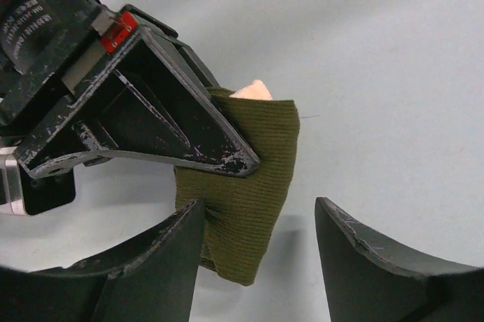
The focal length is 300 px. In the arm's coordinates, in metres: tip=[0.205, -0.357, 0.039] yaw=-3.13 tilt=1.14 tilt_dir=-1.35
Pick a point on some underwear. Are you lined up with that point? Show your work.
Underwear: pixel (257, 173)
Spot straight below the gripper: (259, 206)
Offset right in the picture ≈ 0.002 m
Offset up in the picture ≈ 0.015 m
Picture right, in the arm's axes = (cos(yaw), sin(yaw)) = (cos(-3.13), sin(-3.13)) = (-1.000, -0.012)
Picture up, in the arm's axes = (-sin(yaw), cos(yaw)) = (0.012, -1.000)
Move = offset right × picture right + offset up × picture up = 0.002 × (-1.000, -0.012) + 0.015 × (0.012, -1.000) = (-0.002, -0.015) m
Target = tip + move = (0.205, -0.357) + (-0.002, -0.015) = (0.203, -0.372) m
Length of the move = √((-0.002)² + (-0.015)²) = 0.015 m
Lined up (within 0.02 m)? 0.015 < 0.02, so yes
